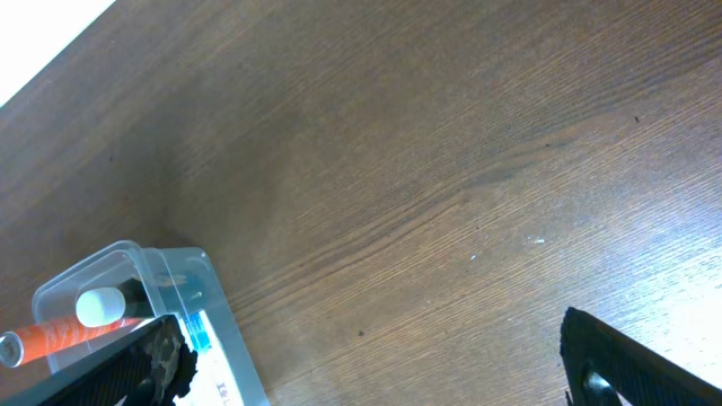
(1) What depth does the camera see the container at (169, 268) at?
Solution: 13.0 inches.
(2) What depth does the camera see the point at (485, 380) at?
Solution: 12.6 inches.
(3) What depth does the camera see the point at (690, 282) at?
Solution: 11.1 inches.
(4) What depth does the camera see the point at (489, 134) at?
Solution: 12.7 inches.
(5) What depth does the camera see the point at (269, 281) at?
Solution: 14.9 inches.
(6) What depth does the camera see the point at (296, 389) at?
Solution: 14.5 inches.
